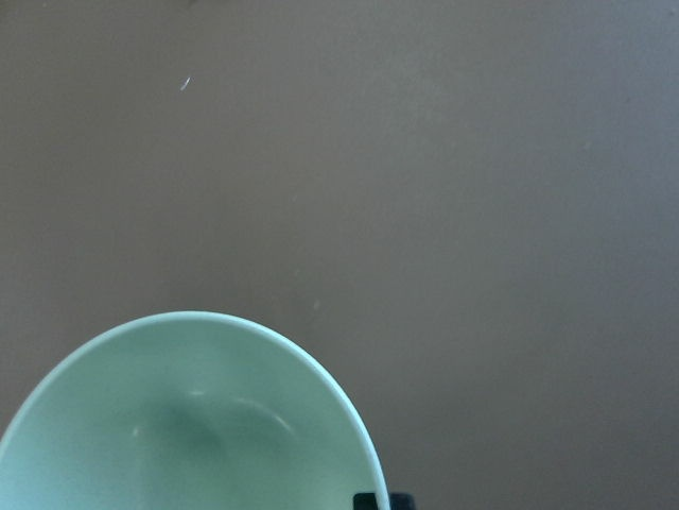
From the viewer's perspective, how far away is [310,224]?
0.279 meters

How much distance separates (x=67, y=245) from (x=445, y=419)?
260 millimetres

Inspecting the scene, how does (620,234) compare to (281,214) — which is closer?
(620,234)

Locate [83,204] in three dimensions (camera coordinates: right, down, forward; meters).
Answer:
(-0.173, -0.033, 0.329)

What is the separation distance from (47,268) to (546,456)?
1.022 ft

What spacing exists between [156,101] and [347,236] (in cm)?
17.7

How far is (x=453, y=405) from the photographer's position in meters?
0.230

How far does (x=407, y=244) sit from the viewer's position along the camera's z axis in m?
0.260

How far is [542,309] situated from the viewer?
0.233m

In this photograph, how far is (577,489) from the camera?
0.679 feet

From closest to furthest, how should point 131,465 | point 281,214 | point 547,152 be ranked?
point 131,465, point 547,152, point 281,214

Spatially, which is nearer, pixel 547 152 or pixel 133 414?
pixel 133 414

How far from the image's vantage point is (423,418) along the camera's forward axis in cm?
23.2

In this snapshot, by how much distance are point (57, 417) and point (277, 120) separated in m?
0.202

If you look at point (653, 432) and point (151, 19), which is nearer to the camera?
point (653, 432)

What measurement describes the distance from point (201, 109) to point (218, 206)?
75 mm

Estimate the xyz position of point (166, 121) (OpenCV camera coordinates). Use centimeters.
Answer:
(-11.8, -8.9, 33.2)

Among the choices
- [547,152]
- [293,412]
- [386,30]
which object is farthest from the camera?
[386,30]

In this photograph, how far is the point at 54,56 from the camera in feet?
1.262

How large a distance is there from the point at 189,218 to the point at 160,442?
139 mm

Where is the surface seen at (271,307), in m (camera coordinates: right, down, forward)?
(-0.038, 0.030, 0.270)

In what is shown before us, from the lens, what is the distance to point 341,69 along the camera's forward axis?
307mm

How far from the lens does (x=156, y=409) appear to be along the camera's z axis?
209 mm
